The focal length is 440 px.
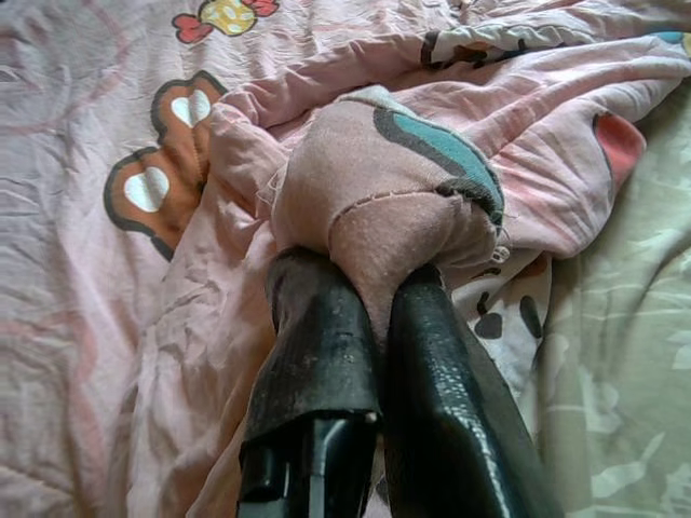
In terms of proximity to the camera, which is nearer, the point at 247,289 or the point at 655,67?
the point at 247,289

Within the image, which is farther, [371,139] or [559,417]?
[559,417]

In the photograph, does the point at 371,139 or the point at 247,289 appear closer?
the point at 371,139

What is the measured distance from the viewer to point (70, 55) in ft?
1.396

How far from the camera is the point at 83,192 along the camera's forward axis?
14.23 inches

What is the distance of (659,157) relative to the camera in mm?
373

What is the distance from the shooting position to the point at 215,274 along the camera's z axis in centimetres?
28.8

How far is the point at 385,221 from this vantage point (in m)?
0.068

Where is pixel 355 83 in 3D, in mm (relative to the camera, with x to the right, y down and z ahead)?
(12, -151, 382)

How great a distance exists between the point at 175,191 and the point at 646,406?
375mm

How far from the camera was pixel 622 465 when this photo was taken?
254 mm

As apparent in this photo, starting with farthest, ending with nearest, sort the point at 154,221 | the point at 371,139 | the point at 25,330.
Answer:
the point at 154,221
the point at 25,330
the point at 371,139

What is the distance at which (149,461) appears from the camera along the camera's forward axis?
0.226 metres

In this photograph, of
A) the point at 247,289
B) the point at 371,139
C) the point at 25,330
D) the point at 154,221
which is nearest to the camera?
the point at 371,139

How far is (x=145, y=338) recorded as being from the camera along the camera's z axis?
274mm

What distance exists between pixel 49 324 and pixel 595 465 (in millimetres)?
364

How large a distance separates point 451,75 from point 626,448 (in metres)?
0.309

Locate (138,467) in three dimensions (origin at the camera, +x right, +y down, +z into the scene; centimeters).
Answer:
(-10.5, 11.1, 22.4)

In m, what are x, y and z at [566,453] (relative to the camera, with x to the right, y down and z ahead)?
(0.133, 0.118, 0.253)

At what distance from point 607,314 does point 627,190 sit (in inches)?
4.74

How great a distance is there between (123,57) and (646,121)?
50.9 centimetres

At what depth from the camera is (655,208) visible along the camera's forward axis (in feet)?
1.126

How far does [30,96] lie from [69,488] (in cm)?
34.8
